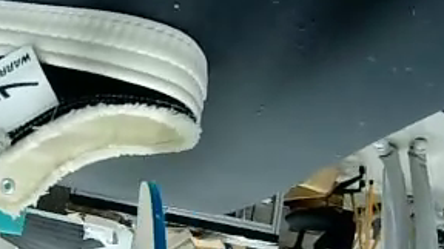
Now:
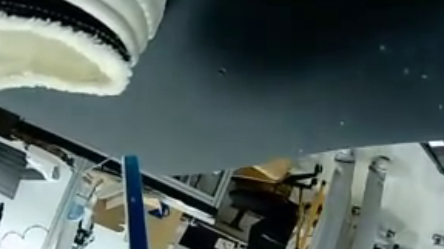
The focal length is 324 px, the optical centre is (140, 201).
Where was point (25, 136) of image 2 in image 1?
[80, 207]
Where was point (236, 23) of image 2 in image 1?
[262, 71]
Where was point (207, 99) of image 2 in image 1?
[252, 134]
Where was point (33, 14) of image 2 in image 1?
[124, 101]
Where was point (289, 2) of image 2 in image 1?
[296, 47]
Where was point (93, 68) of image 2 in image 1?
[170, 132]
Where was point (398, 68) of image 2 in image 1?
[386, 68]
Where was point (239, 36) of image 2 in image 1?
[267, 80]
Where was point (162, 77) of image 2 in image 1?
[211, 125]
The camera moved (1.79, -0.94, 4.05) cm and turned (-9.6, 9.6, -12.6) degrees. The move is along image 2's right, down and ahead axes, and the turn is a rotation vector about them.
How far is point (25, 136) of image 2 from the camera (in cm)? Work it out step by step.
Match in image 1: (80, 207)
Lens distortion: too large to triangulate
Estimated depth ≈ 135.8 cm
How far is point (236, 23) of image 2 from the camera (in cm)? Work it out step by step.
Match in image 1: (262, 71)
Lens distortion: too large to triangulate
Estimated depth ≈ 12.1 cm
